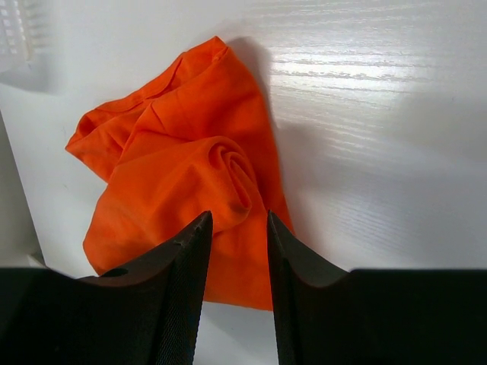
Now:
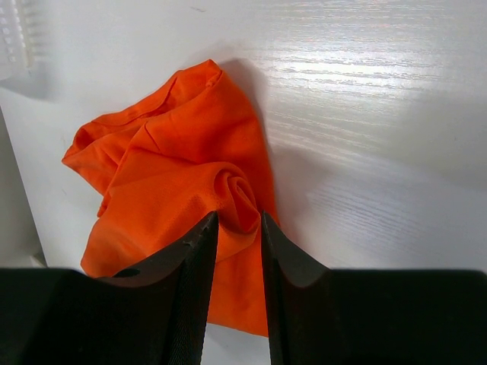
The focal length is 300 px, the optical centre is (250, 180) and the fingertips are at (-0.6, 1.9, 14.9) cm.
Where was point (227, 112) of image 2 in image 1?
[233, 86]
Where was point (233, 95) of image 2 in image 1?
[239, 70]
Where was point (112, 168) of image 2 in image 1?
[117, 152]
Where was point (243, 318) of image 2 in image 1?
[250, 293]
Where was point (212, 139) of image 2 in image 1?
[217, 115]
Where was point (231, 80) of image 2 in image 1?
[237, 57]
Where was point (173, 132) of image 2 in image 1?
[179, 109]
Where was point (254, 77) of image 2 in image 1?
[259, 53]
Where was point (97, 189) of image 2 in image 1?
[101, 176]
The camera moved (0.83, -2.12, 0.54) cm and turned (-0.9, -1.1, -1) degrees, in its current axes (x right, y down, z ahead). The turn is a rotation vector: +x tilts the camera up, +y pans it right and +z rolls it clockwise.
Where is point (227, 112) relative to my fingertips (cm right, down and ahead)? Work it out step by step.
Same point in image 1: (233, 86)
Lens distortion: small
Corrected for the turn = (233, 86) rotated by (0.9, 1.1, 1) degrees = (240, 81)
Shift in y = 81 - 112 = -31 px
Pixels from centre = 81 - 180 = -99 px
Depth = (focal length * move down - pixels from centre * move ahead) / shift = (300 * (-2.12) - (-99) * 0.54) / (-31) = (-636 - (-53.46)) / (-31) = -582.54 / (-31) = 18.8 cm
Right of the camera = (x - centre x) * depth / focal length = (227 - 250) * 18.8 / 300 = -1.4 cm
Down from the camera = (y - centre y) * depth / focal length = (112 - 180) * 18.8 / 300 = -4.3 cm
From the fingertips = (right, down, depth) - fingertips = (-1.4, -4.3, 18.8) - (-0.6, 1.9, 14.9) = (-0.8, -6.2, 3.9) cm
Would closing now pinch that exact spot? no
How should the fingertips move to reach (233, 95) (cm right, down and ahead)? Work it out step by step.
Same point in image 1: (239, 70)
Lens distortion: small
Corrected for the turn = (239, 70) rotated by (0.9, 1.1, 1) degrees = (247, 65)
Shift in y = 65 - 95 = -30 px
Pixels from centre = 65 - 180 = -115 px
Depth = (focal length * move down - pixels from centre * move ahead) / shift = (300 * (-2.12) - (-115) * 0.54) / (-30) = (-636 - (-62.1)) / (-30) = -573.9 / (-30) = 19.1 cm
Right of the camera = (x - centre x) * depth / focal length = (233 - 250) * 19.1 / 300 = -1.1 cm
Down from the camera = (y - centre y) * depth / focal length = (95 - 180) * 19.1 / 300 = -5.4 cm
From the fingertips = (right, down, depth) - fingertips = (-1.1, -5.4, 19.1) - (-0.6, 1.9, 14.9) = (-0.5, -7.3, 4.2) cm
Would closing now pinch that exact spot? no
